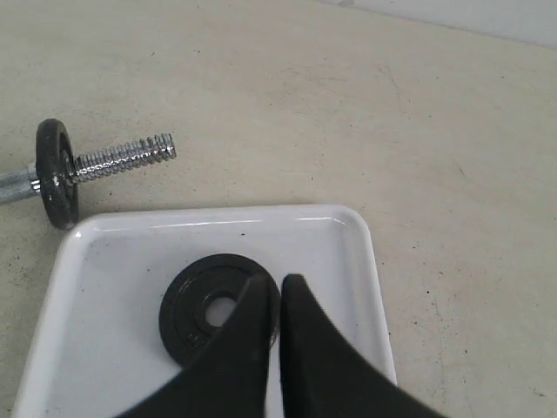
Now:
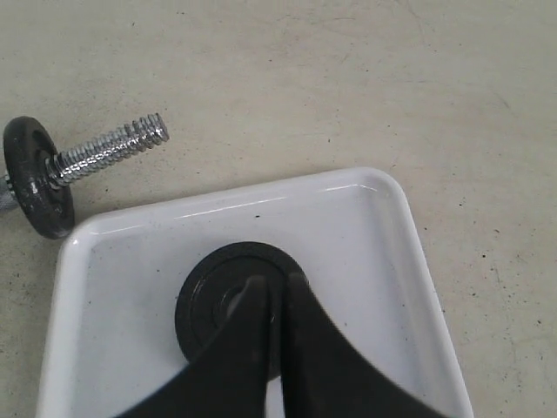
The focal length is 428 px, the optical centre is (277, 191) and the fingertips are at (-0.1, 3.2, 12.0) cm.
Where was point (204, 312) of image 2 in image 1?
[187, 310]
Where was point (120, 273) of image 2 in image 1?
[114, 267]
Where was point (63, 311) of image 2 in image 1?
[58, 294]
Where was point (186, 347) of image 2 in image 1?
[169, 341]
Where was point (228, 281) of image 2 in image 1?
[211, 286]
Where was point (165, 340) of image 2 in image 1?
[149, 332]
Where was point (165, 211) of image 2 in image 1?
[162, 218]
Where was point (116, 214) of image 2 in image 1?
[117, 215]
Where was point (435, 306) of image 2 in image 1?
[383, 328]
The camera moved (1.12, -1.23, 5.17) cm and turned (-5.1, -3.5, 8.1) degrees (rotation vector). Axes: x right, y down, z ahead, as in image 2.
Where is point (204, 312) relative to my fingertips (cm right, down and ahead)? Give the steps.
Same point in image 1: (187, 310)
Lens distortion: small
Without the rotation = (187, 310) rotated by (5.1, 3.5, -8.1) degrees = (230, 278)
Parallax in y = 278 - 312 = -34 px
Pixels from centre = 278 - 191 = 87 px
Depth = (focal length · move down - pixels from centre · move ahead) / parallax = (428 · (-1.23) - 87 · 5.17) / (-34) = (-526.44 - 449.79) / (-34) = -976.23 / (-34) = 28.7 cm
Right of the camera = (x - centre x) · depth / focal length = (204 - 277) · 28.7 / 428 = -4.9 cm
Down from the camera = (y - centre y) · depth / focal length = (312 - 191) · 28.7 / 428 = 8.1 cm
Offset = (right, down, depth) - fingertips = (-4.9, 8.1, 28.7) - (-0.1, 3.2, 12.0) = (-4.8, 4.9, 16.7) cm
Is that point where the fingertips would close? no
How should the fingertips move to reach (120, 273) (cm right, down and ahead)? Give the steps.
Same point in image 1: (114, 267)
Lens distortion: small
Without the rotation = (114, 267) rotated by (5.1, 3.5, -8.1) degrees = (154, 247)
Parallax in x = 154 - 120 = 34 px
Pixels from centre = 154 - 277 = -123 px
Depth = (focal length · move right - pixels from centre · move ahead) / parallax = (428 · 1.12 - (-123) · 5.17) / 34 = (479.36 - (-635.91)) / 34 = 1115.27 / 34 = 32.8 cm
Right of the camera = (x - centre x) · depth / focal length = (120 - 277) · 32.8 / 428 = -12.0 cm
Down from the camera = (y - centre y) · depth / focal length = (273 - 191) · 32.8 / 428 = 6.3 cm
Offset = (right, down, depth) - fingertips = (-12.0, 6.3, 32.8) - (-0.1, 3.2, 12.0) = (-11.9, 3.1, 20.8) cm
Is that point where the fingertips would close? no
